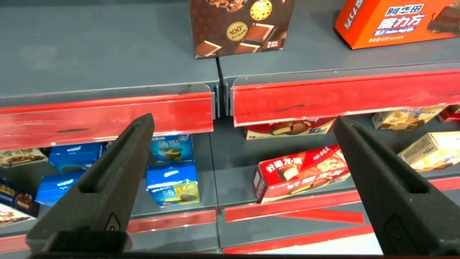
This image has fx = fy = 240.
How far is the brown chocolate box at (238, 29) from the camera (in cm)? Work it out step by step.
Actual size ~ 8.5 cm
Edge pixels: (192, 29), (287, 29)
Size in the image = 287 - 192 = 95 px
Distance from the camera = focal length * actual size / size in the image = 240 * 8.5 / 95 = 21.5 cm
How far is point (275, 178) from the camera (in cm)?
45.3
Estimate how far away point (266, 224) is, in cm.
56.7
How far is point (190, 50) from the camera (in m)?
0.230
